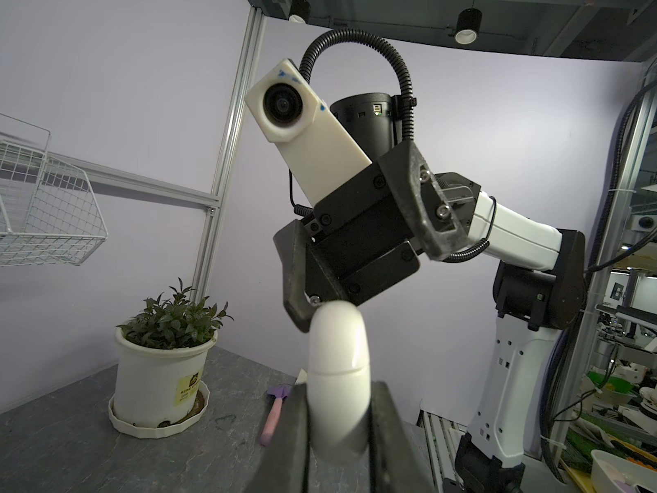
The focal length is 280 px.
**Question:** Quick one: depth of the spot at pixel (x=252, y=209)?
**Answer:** From the viewpoint of this photo, the spot at pixel (x=252, y=209) is 85.0 centimeters away.

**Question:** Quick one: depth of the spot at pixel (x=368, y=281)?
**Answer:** From the viewpoint of this photo, the spot at pixel (x=368, y=281) is 15.9 centimeters away.

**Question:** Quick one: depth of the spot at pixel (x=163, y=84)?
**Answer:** From the viewpoint of this photo, the spot at pixel (x=163, y=84) is 60.0 centimeters away.

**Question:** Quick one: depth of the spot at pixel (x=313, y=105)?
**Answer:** From the viewpoint of this photo, the spot at pixel (x=313, y=105) is 14.7 centimeters away.

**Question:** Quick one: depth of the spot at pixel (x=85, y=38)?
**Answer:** From the viewpoint of this photo, the spot at pixel (x=85, y=38) is 44.8 centimeters away.

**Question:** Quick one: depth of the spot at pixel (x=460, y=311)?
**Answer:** From the viewpoint of this photo, the spot at pixel (x=460, y=311) is 73.1 centimeters away.

